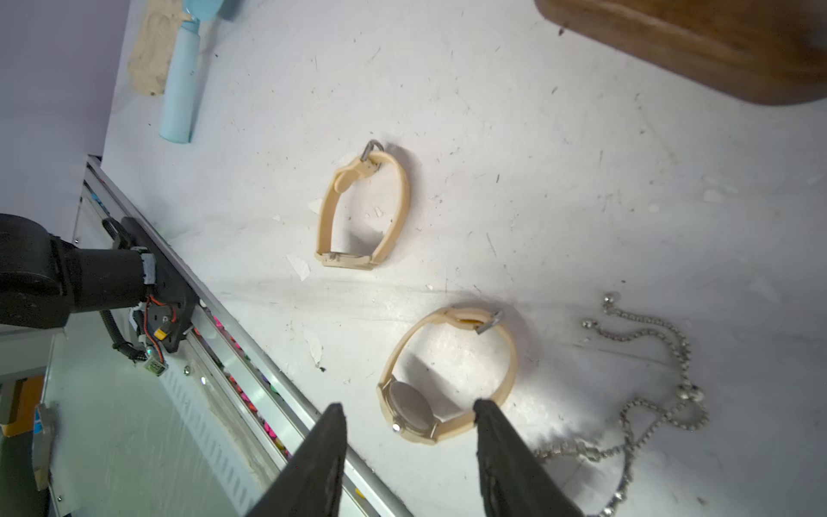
How big is the gap between the gripper tips and the beige rubber-strap watch @ [363, 167], in cm? Tell me briefly. -> The distance from the fingertips to the beige rubber-strap watch @ [363, 167] is 13.4 centimeters.
